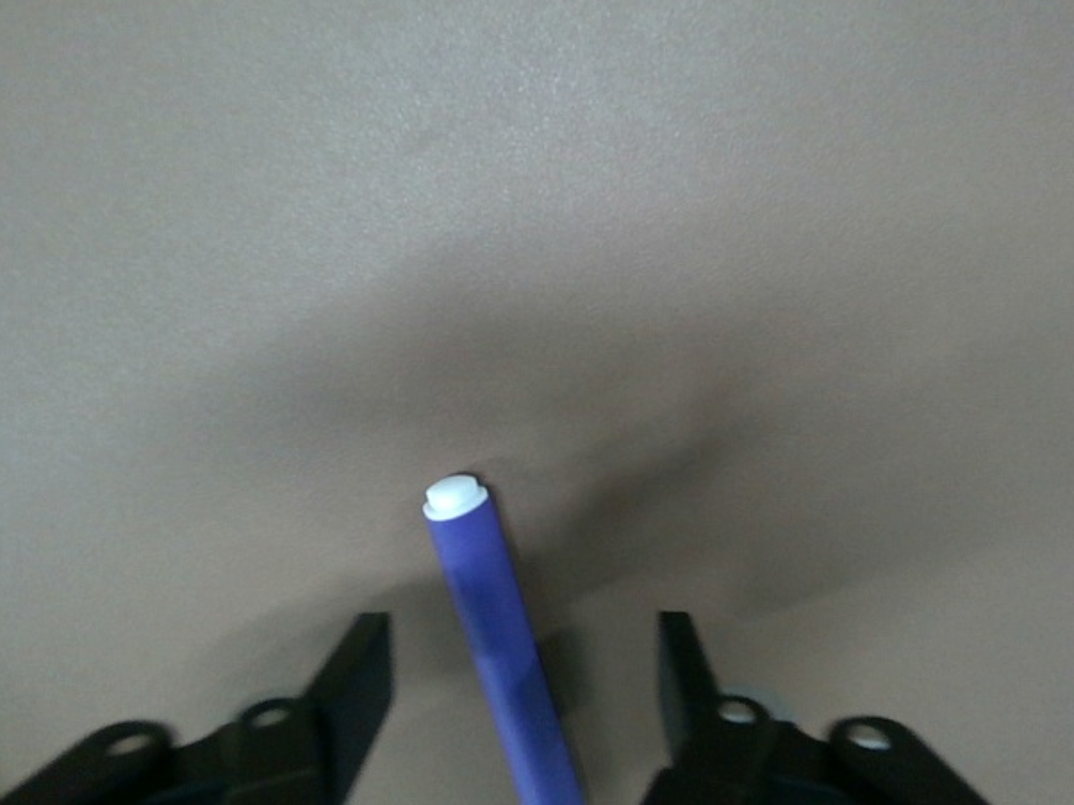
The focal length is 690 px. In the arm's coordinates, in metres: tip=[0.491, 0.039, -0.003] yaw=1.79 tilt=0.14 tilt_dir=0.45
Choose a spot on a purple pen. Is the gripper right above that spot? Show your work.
Purple pen: at (498, 636)
Where the gripper would land: (522, 645)
Error right in the image ≈ -0.005 m
Error up in the image ≈ 0.007 m
Image right, in the arm's axes = (cos(yaw), sin(yaw)) = (cos(1.79), sin(1.79)) = (-0.217, 0.976)
Image up, in the arm's axes = (-sin(yaw), cos(yaw)) = (-0.976, -0.217)
Move = error right × image right + error up × image up = -0.005 × (-0.217, 0.976) + 0.007 × (-0.976, -0.217) = (-0.006, -0.006) m
New position = tip + move = (0.491, 0.039) + (-0.006, -0.006) = (0.485, 0.033) m
Distance to move = √((-0.006)² + (-0.006)²) = 0.008 m
Lined up (within 0.02 m)? 0.008 < 0.02, so yes
